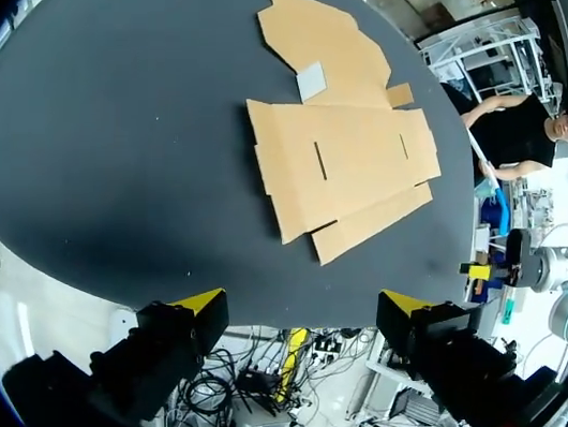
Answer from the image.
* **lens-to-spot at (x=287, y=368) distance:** 97.4 cm.
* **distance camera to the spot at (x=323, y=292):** 23.8 cm.
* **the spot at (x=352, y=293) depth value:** 25.9 cm.
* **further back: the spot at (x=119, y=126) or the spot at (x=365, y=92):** The spot at (x=365, y=92).
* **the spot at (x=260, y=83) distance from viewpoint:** 21.1 cm.
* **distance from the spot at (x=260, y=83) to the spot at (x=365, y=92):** 17.4 cm.
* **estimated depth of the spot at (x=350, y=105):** 27.2 cm.
